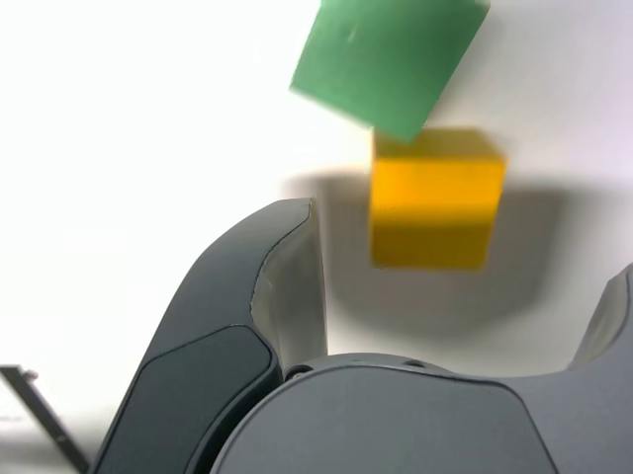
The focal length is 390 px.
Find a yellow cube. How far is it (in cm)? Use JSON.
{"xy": [437, 211], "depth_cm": 12.4}
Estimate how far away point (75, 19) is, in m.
0.14
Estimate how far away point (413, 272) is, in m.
0.19
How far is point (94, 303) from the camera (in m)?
0.22
